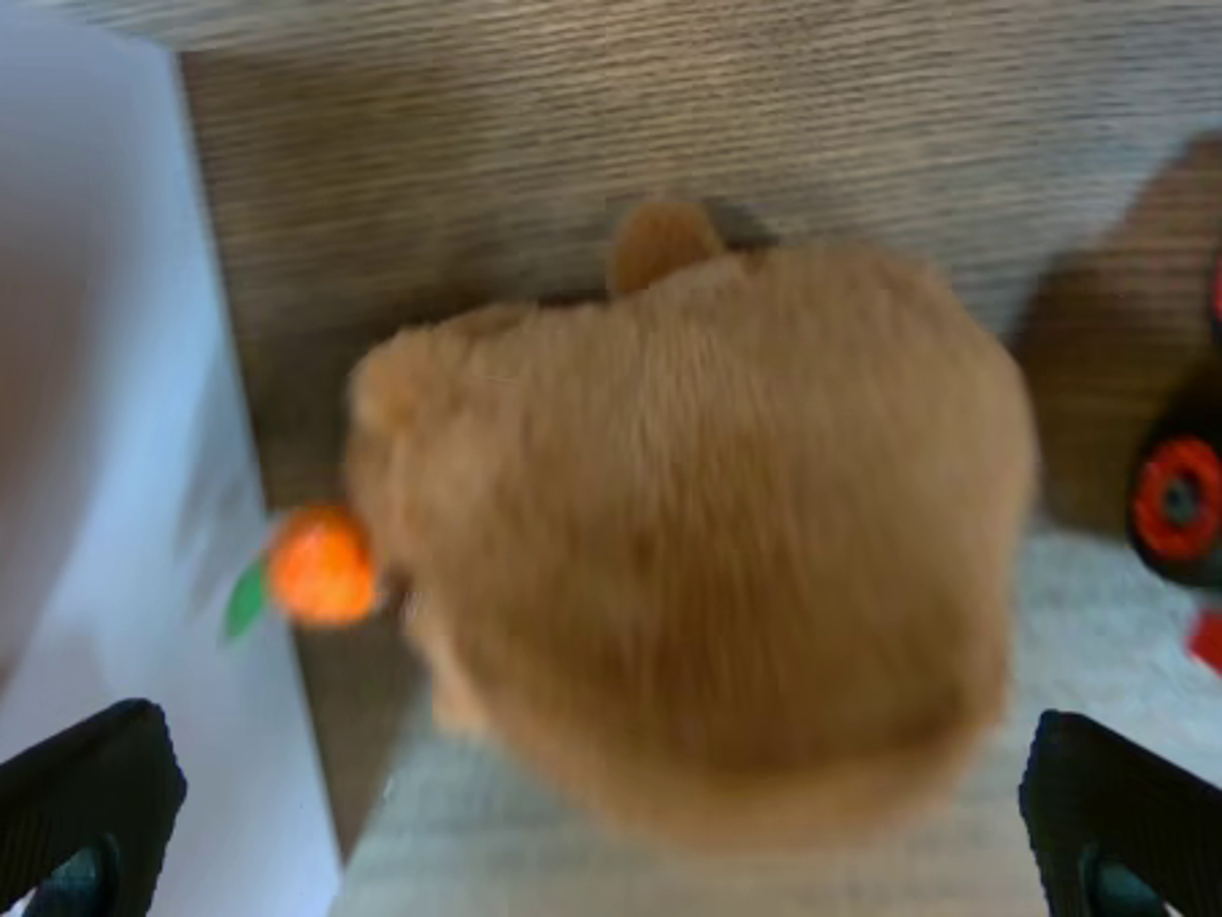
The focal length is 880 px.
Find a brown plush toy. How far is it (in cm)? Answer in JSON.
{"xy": [693, 474], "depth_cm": 10.6}
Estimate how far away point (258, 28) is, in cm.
16.6
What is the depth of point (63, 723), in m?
0.118
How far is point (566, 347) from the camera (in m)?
0.123
